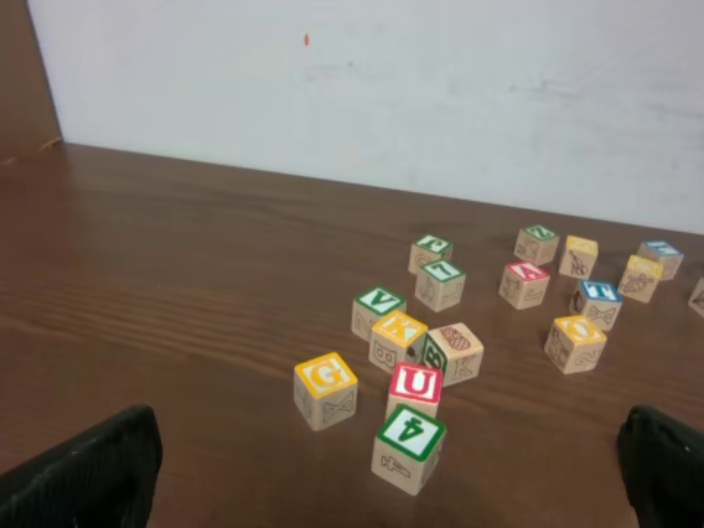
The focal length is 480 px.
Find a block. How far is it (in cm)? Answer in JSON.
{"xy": [326, 380], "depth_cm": 28.8}
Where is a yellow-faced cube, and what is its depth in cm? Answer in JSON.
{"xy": [644, 270], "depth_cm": 43.8}
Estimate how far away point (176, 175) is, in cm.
60.0
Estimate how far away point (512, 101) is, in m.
0.553
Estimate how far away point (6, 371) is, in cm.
30.7
